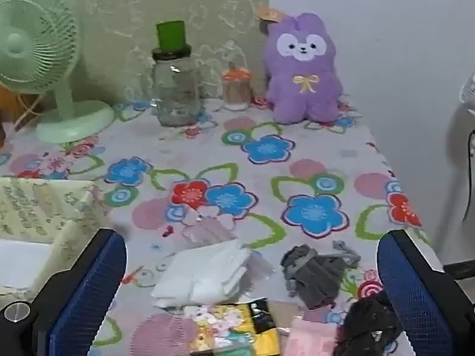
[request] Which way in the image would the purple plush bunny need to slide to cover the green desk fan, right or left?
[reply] left
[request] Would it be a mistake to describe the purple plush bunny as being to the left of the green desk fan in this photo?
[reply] yes
